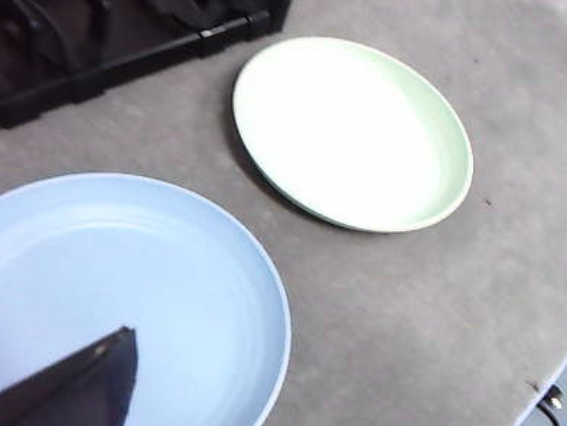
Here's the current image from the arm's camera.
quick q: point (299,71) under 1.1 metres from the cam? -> yes
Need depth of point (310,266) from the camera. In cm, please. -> 45.3 centimetres
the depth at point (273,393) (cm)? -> 36.6 centimetres
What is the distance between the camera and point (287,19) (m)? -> 0.603 metres
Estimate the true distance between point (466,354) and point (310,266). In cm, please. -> 12.4 centimetres
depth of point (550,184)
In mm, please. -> 569 millimetres
